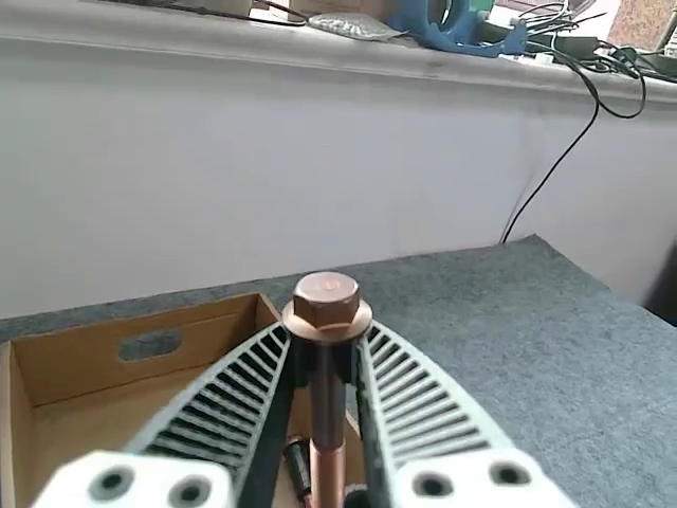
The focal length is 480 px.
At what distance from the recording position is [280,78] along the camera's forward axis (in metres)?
0.436

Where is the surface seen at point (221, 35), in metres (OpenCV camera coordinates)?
(-0.087, -0.167, 0.380)

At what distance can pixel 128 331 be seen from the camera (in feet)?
1.140

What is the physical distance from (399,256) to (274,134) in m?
0.252

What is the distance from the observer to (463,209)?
25.56 inches

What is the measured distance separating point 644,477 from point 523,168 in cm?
41.1

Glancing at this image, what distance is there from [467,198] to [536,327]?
0.189 metres

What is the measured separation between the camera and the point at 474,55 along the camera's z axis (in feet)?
1.645

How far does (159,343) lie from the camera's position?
15.45 inches

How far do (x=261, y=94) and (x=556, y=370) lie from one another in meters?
0.398

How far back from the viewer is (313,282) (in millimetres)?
118

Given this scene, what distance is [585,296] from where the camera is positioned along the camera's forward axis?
25.24 inches

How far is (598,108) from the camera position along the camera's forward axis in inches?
26.14

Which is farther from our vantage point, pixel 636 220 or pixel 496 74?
pixel 636 220

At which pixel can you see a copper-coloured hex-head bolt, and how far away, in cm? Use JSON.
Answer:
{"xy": [328, 319], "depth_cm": 11.1}

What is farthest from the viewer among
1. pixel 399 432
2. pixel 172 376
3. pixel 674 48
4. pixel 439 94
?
pixel 674 48

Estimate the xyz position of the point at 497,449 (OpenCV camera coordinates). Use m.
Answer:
(0.027, 0.033, 0.078)
